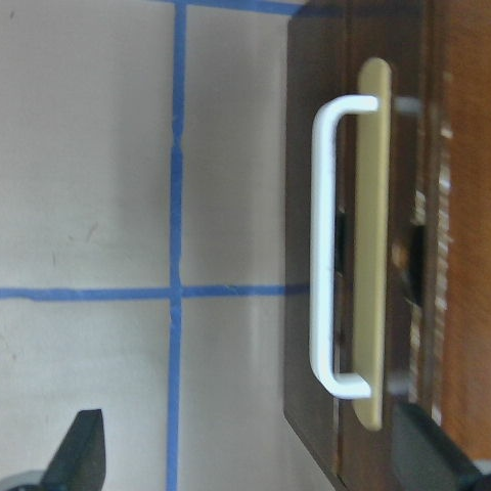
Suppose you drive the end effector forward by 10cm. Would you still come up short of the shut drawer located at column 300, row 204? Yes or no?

Yes.

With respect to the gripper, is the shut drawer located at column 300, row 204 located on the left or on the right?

Right.

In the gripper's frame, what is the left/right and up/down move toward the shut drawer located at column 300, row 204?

6.1cm to the right / 6.8cm up.

